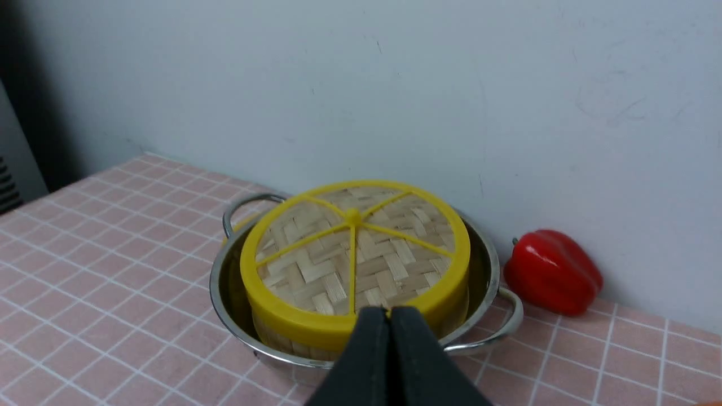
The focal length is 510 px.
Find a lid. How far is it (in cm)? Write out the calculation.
Position in the image: (357, 246)
Edge pixels: (247, 292), (463, 224)
Size in the image = √((463 − 247)² + (292 − 224)²) = 226 px
Actual size ≈ 22.1 cm
Depth = focal length × actual size / size in the image = 510 × 22.1 / 226 = 49.9 cm
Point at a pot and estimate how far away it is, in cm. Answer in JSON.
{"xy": [307, 370], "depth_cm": 42.2}
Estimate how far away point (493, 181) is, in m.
0.564
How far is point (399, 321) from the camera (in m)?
0.106
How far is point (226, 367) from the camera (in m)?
0.507
